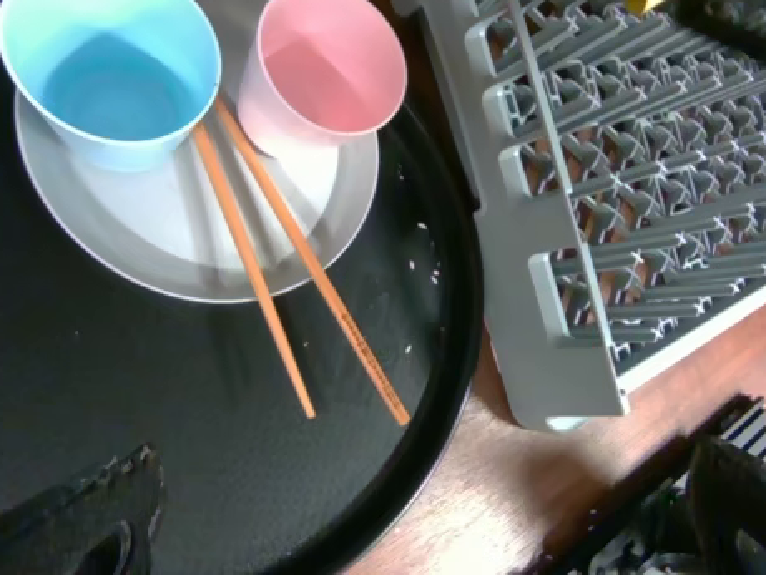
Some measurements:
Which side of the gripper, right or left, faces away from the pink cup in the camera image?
right

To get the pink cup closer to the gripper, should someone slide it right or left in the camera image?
right

